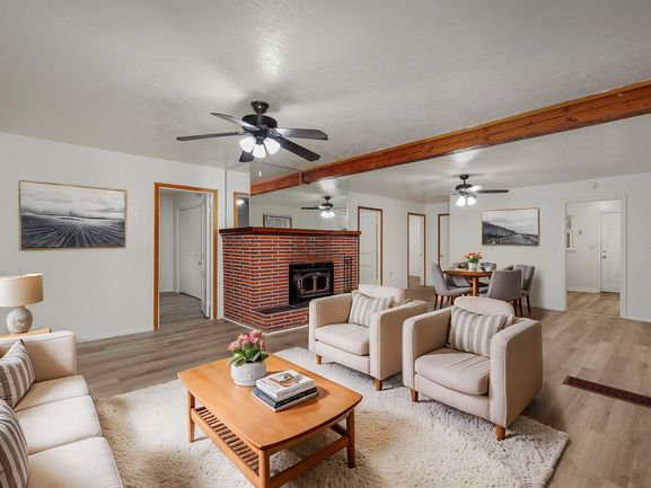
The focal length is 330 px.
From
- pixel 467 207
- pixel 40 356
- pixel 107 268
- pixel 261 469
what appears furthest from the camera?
pixel 467 207

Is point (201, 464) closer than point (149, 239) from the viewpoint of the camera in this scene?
Yes

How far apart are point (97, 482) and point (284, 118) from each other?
2816 millimetres

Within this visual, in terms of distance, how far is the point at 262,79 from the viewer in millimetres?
2380

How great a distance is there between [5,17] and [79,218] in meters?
2.84

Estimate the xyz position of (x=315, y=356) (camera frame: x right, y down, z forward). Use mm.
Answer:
(-102, 1216, 3555)

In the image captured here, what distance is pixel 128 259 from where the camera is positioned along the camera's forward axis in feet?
14.8

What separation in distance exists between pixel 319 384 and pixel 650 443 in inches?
83.8

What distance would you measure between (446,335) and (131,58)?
9.93ft

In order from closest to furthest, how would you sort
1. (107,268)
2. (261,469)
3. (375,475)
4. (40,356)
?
(261,469) < (375,475) < (40,356) < (107,268)

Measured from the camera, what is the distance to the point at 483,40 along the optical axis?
1.86 metres

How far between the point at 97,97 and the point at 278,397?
8.91ft

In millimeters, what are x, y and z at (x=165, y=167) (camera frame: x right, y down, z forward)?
(-2262, -1091, 4774)

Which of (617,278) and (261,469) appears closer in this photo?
(261,469)

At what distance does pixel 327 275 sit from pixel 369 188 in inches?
89.2

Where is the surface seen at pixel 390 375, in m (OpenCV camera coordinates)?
(0.59, 1.17, 2.90)

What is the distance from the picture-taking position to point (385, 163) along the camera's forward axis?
4.18 metres

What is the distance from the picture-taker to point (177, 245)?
8.05 m

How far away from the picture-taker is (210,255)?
5.31 metres

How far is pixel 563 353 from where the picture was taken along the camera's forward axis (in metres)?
3.58

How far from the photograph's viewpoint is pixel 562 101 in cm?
263

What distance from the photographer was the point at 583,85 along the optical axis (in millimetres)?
2332

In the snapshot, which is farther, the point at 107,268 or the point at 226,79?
the point at 107,268
